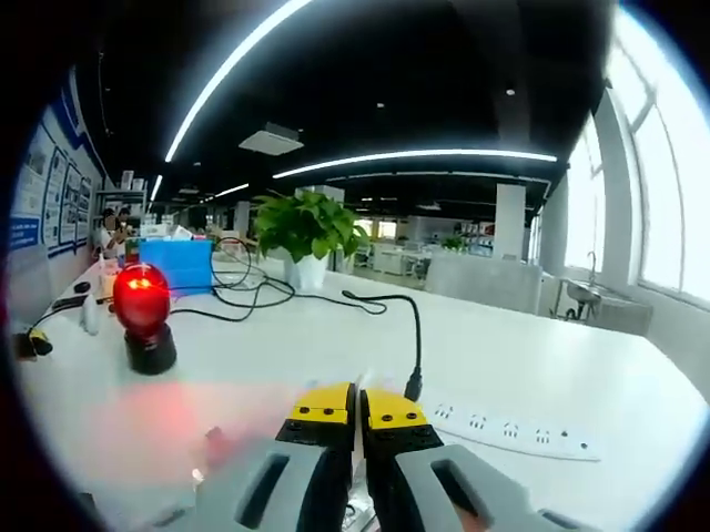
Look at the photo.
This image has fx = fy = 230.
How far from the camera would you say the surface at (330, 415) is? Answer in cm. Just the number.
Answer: 7.6
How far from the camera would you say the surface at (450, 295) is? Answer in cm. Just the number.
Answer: 86.7
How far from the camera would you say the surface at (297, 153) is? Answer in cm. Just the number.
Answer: 403.4
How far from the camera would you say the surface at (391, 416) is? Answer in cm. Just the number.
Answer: 7.7
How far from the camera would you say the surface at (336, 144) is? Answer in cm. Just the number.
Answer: 369.6
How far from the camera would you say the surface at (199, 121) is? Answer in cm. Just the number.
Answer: 242.9
